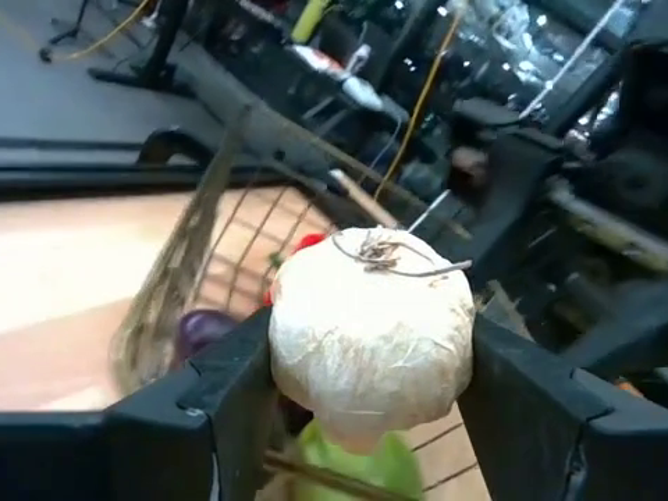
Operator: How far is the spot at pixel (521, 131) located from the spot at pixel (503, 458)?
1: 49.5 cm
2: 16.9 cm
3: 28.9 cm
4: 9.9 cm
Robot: 2: 16.9 cm
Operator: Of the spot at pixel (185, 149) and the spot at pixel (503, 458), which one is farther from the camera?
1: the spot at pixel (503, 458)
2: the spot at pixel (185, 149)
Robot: 2: the spot at pixel (185, 149)
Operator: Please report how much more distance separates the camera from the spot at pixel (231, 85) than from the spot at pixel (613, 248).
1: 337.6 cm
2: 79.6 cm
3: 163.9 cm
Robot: 1: 337.6 cm
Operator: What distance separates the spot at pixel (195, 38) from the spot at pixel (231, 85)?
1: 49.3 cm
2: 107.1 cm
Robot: 1: 49.3 cm
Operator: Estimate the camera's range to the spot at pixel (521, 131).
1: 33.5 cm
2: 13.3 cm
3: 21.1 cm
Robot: 3: 21.1 cm
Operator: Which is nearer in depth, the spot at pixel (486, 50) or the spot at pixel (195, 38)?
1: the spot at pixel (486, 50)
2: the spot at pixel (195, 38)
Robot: 1: the spot at pixel (486, 50)
